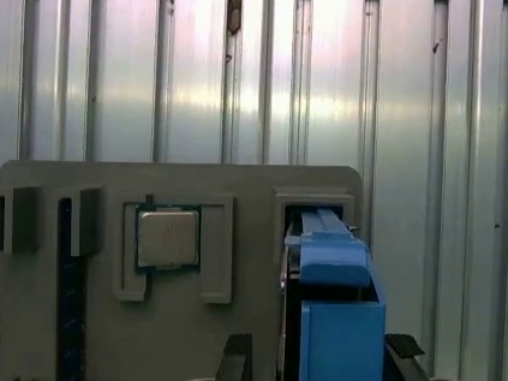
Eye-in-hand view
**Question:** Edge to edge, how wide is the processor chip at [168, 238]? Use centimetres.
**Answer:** 3.3 centimetres

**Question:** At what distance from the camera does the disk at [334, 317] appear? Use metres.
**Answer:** 0.117 metres

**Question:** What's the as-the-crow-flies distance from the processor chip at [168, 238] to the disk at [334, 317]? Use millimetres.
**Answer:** 163 millimetres

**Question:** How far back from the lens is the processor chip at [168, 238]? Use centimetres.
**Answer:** 26.0 centimetres

